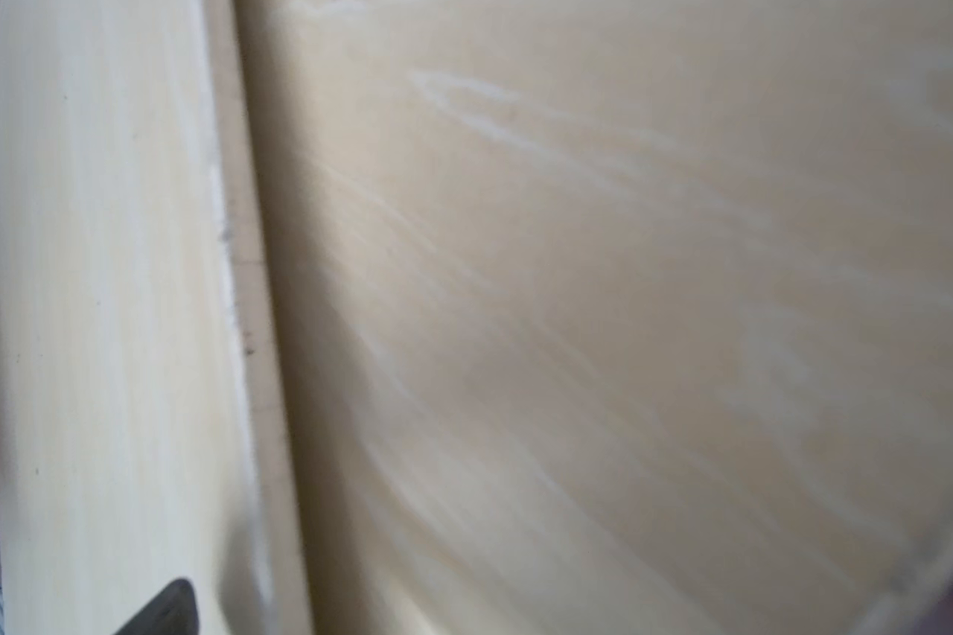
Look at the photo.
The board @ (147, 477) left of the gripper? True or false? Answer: true
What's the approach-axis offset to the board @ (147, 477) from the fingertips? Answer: 1.3in
